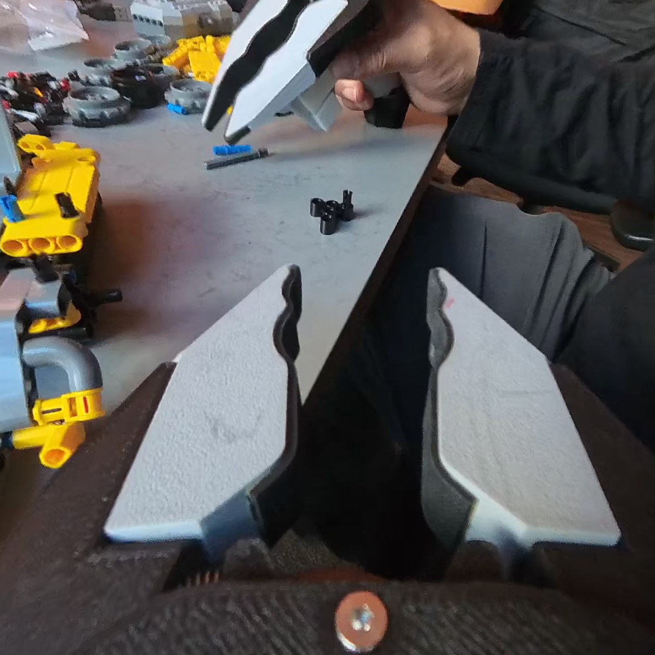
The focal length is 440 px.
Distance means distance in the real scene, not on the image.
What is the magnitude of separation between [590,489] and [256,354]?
2.61 inches

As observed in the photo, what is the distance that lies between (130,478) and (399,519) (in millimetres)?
213

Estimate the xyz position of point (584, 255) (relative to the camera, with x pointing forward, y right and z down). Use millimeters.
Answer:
(320, 198, -56)

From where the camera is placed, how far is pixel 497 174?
0.421 meters

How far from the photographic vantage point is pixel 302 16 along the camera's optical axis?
252 millimetres

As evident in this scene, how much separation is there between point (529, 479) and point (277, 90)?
0.818ft

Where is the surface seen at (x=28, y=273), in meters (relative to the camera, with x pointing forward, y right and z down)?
(0.141, -0.089, -0.017)

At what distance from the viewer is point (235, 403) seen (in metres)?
0.086

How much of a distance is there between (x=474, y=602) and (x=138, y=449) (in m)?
0.057

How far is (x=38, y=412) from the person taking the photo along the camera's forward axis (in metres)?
0.125

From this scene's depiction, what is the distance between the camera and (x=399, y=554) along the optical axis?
0.249 m

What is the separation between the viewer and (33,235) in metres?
0.157

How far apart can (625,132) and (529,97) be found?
0.078 m

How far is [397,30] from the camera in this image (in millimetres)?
276

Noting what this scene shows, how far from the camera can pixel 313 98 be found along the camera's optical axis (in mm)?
273

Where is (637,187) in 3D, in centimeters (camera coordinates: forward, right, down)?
(33.3, 25.3, -11.5)

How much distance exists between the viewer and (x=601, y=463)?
6.9 centimetres
